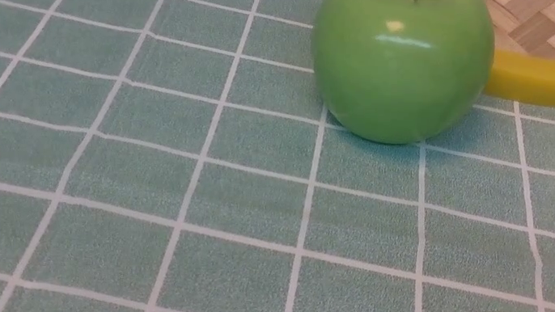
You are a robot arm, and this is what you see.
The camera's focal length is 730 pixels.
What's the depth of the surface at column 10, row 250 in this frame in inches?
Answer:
~10.2 inches
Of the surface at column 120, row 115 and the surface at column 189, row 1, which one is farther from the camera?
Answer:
The surface at column 189, row 1
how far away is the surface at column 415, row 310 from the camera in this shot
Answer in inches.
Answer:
~10.6 inches
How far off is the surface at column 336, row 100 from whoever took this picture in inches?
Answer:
~12.3 inches
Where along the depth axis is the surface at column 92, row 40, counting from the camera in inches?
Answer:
~13.9 inches
